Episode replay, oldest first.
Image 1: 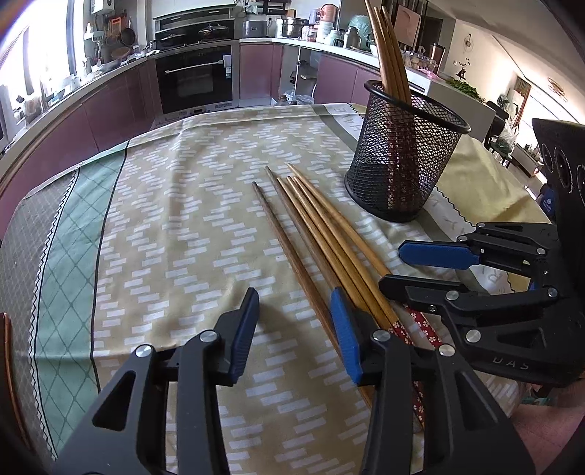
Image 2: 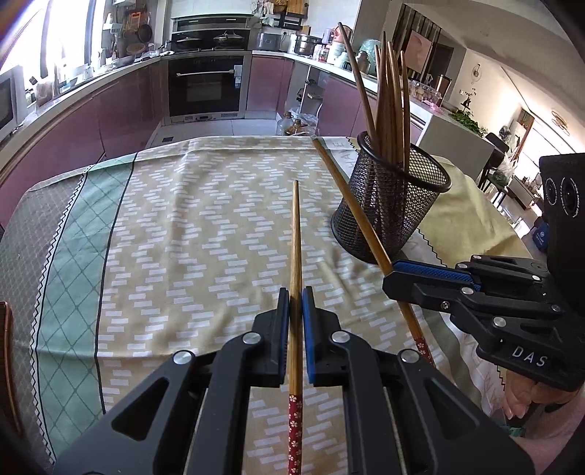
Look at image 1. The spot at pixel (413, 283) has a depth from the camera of 4.4 in.
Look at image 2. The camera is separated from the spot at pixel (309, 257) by 7.8 in.
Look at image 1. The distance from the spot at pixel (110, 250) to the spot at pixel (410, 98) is 11.1 in.
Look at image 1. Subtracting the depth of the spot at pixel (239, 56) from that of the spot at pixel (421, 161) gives -58.7 in.
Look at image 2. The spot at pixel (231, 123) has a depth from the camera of 80.6 in.
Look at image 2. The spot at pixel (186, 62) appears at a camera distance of 58.0 in.
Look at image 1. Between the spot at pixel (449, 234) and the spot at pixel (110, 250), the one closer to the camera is the spot at pixel (110, 250).
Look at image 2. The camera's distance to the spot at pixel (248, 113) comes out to 83.9 in.
